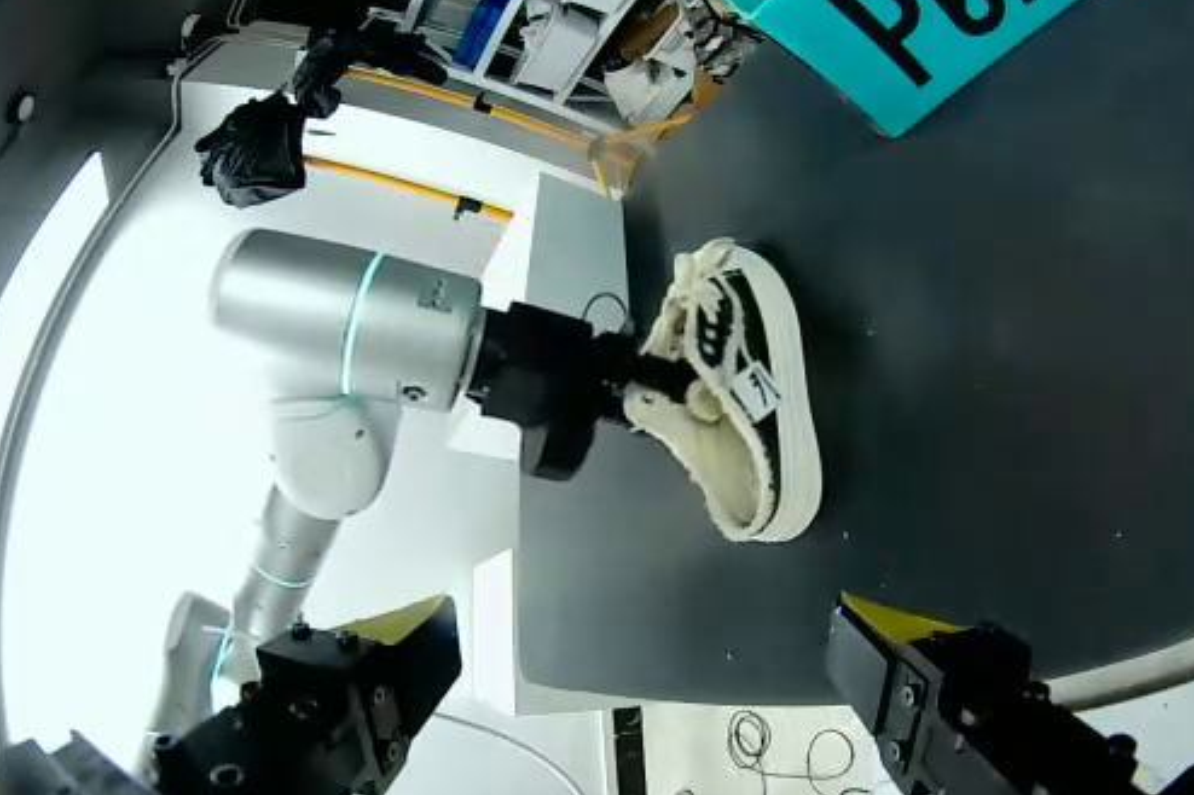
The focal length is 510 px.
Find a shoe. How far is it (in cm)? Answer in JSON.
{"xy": [745, 433], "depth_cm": 32.1}
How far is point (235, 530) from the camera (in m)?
1.18
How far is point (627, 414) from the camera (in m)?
0.37
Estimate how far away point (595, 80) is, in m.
2.27
